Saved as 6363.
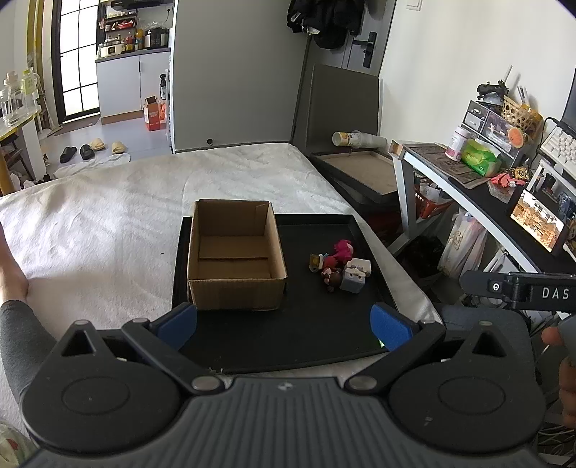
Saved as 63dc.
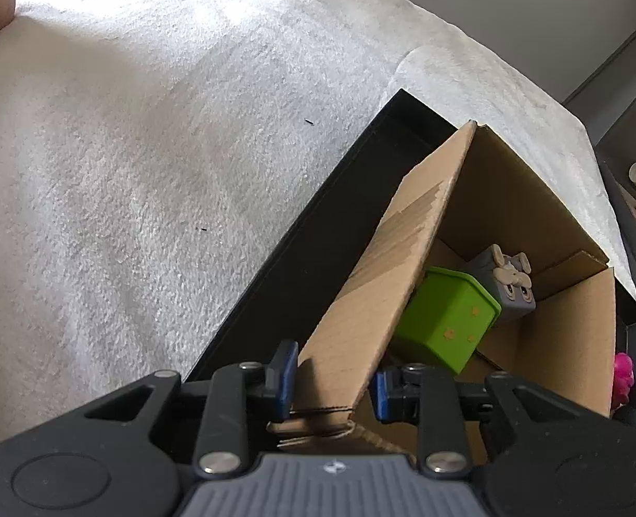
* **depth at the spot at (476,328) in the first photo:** 0.08 m
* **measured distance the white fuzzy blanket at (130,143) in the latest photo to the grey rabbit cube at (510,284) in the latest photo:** 0.26 m
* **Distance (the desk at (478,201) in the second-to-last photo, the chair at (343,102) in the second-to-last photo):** 0.80 m
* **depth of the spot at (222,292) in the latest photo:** 0.21 m
